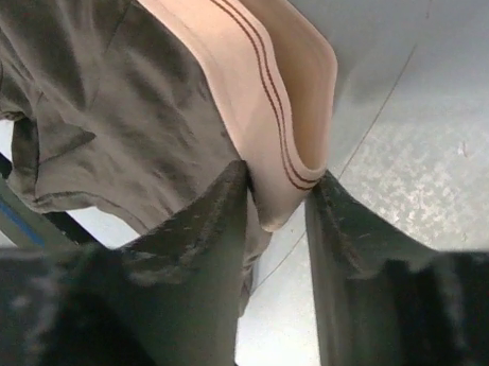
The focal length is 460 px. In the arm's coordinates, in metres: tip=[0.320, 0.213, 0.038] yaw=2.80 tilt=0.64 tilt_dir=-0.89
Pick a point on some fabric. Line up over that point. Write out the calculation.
Fabric: pixel (56, 58)
Going straight down, the gripper lands at: (275, 168)
Error right in the picture ≈ -0.126 m
Error up in the picture ≈ 0.004 m
Picture right, in the arm's axes = (cos(yaw), sin(yaw)) = (cos(2.80), sin(2.80)) = (-0.942, 0.335)
Picture up, in the arm's axes = (-sin(yaw), cos(yaw)) = (-0.335, -0.942)
Move = error right · picture right + error up · picture up = -0.126 · (-0.942, 0.335) + 0.004 · (-0.335, -0.942) = (0.117, -0.046) m
Target = tip + move = (0.320, 0.213) + (0.117, -0.046) = (0.437, 0.167) m
Length of the move = √(0.117² + (-0.046)²) = 0.126 m
Lined up before the move (within 0.02 m)? 0.126 ≥ 0.02, so no
